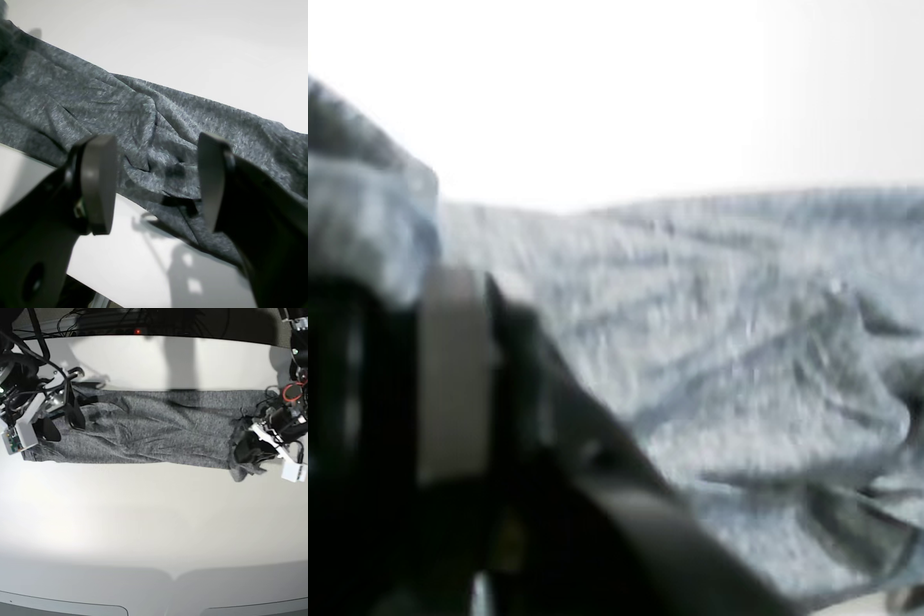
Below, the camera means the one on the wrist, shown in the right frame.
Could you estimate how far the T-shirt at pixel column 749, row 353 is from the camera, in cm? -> 28.3 cm
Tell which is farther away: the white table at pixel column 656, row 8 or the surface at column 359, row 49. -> the white table at pixel column 656, row 8
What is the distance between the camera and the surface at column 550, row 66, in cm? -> 28.1 cm
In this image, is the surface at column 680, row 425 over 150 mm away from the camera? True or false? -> true
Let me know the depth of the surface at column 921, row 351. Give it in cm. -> 35.1 cm
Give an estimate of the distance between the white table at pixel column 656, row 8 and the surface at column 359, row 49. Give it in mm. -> 126 mm
